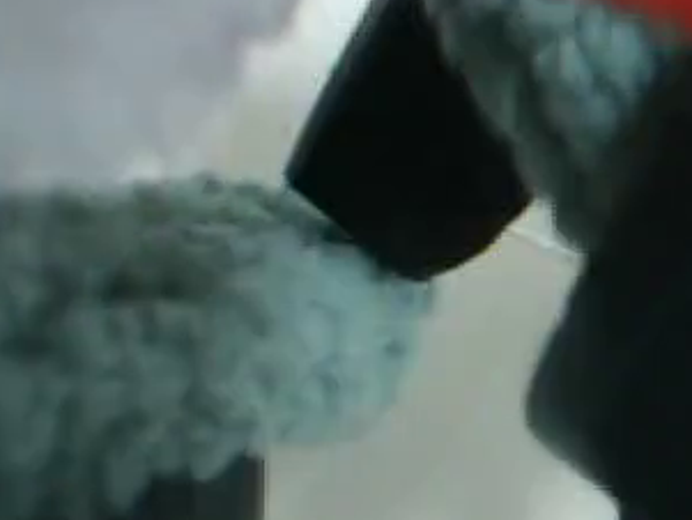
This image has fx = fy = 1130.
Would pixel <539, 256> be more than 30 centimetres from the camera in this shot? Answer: no
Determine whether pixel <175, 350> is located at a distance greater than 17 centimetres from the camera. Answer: no
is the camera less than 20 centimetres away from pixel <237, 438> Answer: yes
